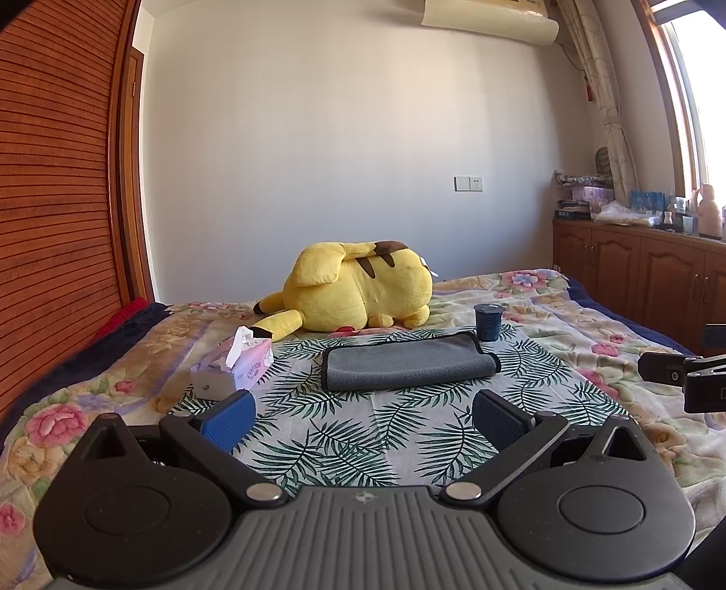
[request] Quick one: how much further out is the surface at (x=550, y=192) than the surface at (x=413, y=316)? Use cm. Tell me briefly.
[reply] Depth-wise, the surface at (x=550, y=192) exceeds the surface at (x=413, y=316) by 92 centimetres.
